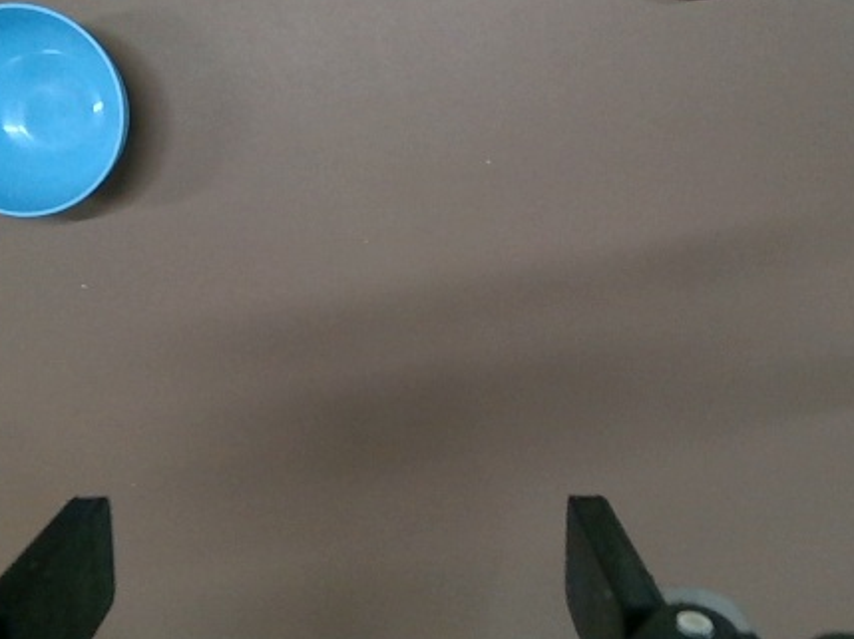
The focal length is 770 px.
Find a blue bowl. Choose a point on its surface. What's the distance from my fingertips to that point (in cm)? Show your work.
Where the fingertips would meet: pixel (342, 513), depth ≈ 16.4 cm
Blue bowl: pixel (18, 94), depth ≈ 52.1 cm
Forward = object depth - fingertip depth = 52.1 - 16.4 = 35.7 cm
Right of the fingertips ≈ -24.2 cm
Down from the fingertips ≈ -14.9 cm
Straight-line distance = √(forward² + right² + down²) = √(35.7² + (-24.2)² + (-14.9)²) = 45.6 cm
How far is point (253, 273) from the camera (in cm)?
55.2
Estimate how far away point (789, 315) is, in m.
0.550
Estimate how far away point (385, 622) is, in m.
0.584
